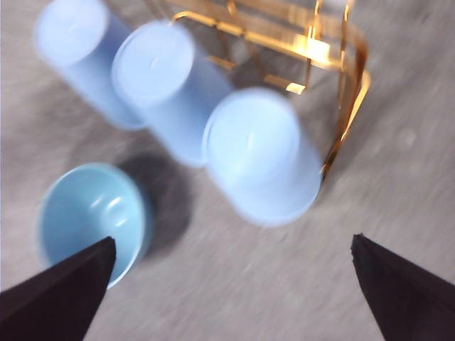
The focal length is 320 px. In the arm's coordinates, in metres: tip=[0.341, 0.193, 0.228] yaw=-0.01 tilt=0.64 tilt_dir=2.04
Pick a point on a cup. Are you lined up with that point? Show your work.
Cup: at (163, 76)
Spot straight below the gripper: (299, 238)
Gap right in the picture ≈ -0.063 m
Gap up in the picture ≈ 0.102 m
Picture right, in the arm's axes = (cos(yaw), sin(yaw)) = (cos(-0.01), sin(-0.01)) = (1.000, -0.010)
Picture up, in the arm's axes = (-sin(yaw), cos(yaw)) = (0.010, 1.000)
Move = gap right * picture right + gap up * picture up = -0.063 * (1.000, -0.010) + 0.102 * (0.010, 1.000) = (-0.062, 0.103) m
Target = tip + move = (0.341, 0.193) + (-0.062, 0.103) = (0.279, 0.296) m
Length of the move = sqrt((-0.062)^2 + 0.103^2) = 0.120 m
Lined up (within 0.02 m)? 0.120 >= 0.02, so no
